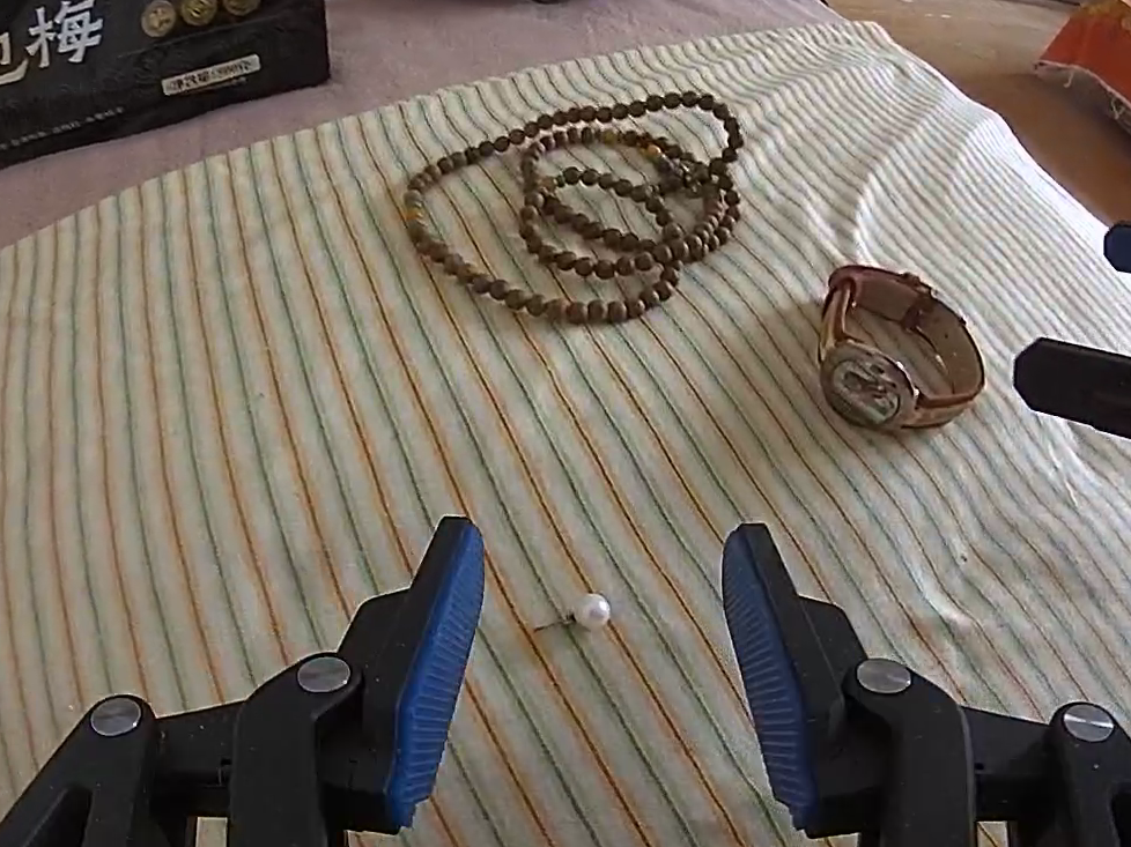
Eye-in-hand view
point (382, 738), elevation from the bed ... 3.4 in
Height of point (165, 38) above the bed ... 1.4 in
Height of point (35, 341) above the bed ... 0.0 in
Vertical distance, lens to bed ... 6.5 in
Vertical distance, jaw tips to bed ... 1.7 in
